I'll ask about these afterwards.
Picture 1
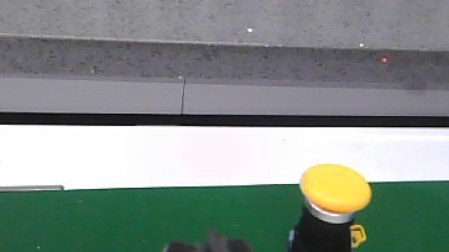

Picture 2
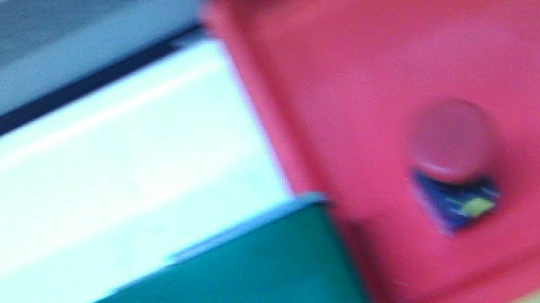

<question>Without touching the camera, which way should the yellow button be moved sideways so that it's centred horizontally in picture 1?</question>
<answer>Left</answer>
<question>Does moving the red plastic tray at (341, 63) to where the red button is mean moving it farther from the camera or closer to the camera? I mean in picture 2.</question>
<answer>Closer</answer>
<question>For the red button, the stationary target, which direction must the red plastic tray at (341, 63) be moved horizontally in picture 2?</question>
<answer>Right</answer>
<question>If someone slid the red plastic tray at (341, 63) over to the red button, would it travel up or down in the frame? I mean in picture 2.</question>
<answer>Down</answer>
